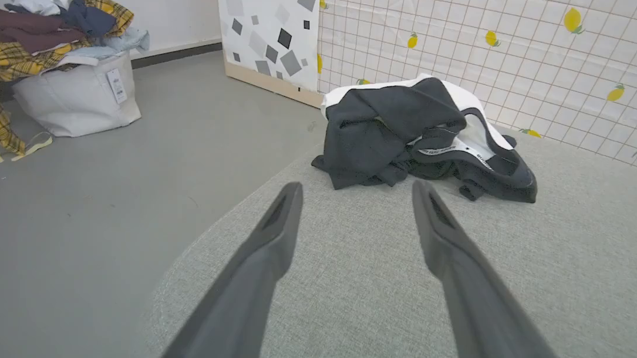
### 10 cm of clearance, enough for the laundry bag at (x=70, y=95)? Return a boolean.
false

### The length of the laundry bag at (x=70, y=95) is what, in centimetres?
38 cm

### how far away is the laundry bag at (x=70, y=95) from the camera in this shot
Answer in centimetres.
94 cm

